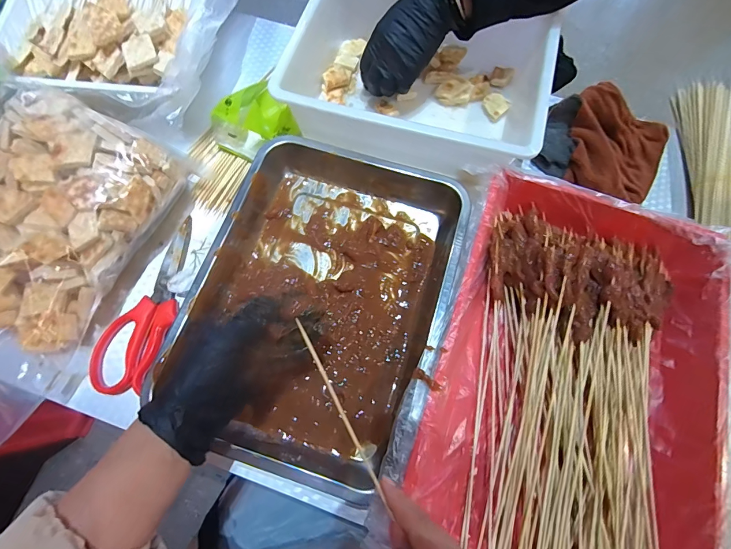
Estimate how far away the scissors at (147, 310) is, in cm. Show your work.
Opposite edges: (188, 216), (106, 395)
Actual size across the line of sight: about 22.6 cm
Size in the image = sqrt((188 - 106)^2 + (395 - 216)^2) = 197 px
Focal length: about 360 px
Distance from the camera = focal length * actual size / size in the image = 360 * 22.6 / 197 = 41.3 cm
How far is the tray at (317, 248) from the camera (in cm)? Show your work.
Opposite edges: (377, 160), (264, 471)
Actual size across the line of sight: about 36.5 cm
Size in the image = sqrt((377 - 264)^2 + (471 - 160)^2) = 331 px
Distance from the camera = focal length * actual size / size in the image = 360 * 36.5 / 331 = 39.7 cm
